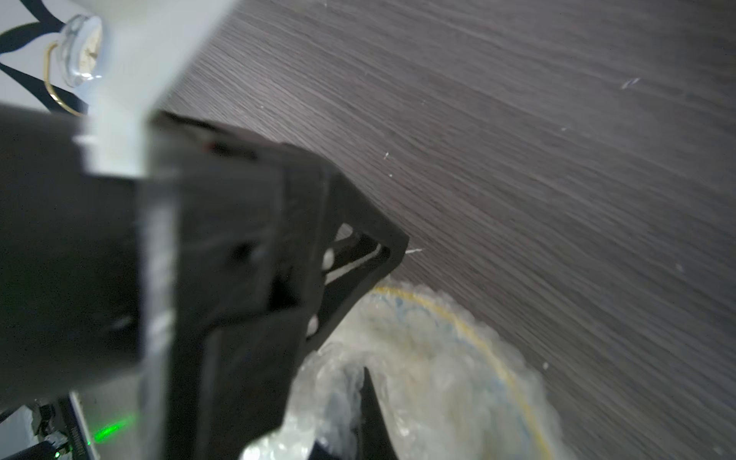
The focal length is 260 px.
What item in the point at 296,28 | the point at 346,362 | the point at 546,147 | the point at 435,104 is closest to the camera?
the point at 346,362

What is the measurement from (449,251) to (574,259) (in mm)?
52

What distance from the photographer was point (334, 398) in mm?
76

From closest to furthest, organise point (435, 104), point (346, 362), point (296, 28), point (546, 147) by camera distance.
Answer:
point (346, 362) < point (546, 147) < point (435, 104) < point (296, 28)

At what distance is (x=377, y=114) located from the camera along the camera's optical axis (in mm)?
160

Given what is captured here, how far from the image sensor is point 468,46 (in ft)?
0.452

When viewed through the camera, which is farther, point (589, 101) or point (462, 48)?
point (462, 48)

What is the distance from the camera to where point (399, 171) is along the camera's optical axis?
15.2 centimetres

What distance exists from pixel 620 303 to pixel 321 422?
12.6 cm

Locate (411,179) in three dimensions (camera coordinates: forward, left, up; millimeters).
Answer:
(148, -30, 28)

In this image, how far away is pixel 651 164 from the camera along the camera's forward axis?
0.345 ft

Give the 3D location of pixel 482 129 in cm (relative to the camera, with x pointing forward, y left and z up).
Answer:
(13.3, -6.4, 4.9)

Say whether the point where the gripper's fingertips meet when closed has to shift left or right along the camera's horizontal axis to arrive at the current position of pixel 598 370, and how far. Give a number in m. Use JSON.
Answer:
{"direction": "right", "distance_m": 0.101}

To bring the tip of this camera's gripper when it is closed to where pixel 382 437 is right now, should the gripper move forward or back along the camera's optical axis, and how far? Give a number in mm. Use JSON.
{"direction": "back", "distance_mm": 32}

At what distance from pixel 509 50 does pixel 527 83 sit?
1.9 centimetres

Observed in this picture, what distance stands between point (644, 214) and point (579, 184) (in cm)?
2.5

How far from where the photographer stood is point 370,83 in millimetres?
163

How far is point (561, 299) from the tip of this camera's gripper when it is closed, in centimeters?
9.5

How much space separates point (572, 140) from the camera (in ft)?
0.383

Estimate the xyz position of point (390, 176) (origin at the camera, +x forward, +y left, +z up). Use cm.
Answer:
(15.4, -1.9, 3.0)

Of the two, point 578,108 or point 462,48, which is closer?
point 578,108

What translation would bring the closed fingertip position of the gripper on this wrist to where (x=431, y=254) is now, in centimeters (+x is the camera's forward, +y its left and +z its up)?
(4.6, -3.9, 3.9)

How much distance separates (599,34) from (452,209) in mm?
94

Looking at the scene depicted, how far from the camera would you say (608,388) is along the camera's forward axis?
10.7 centimetres

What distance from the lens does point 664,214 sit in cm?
10.3

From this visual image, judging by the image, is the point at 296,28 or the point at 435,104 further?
the point at 296,28

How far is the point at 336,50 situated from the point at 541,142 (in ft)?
0.452
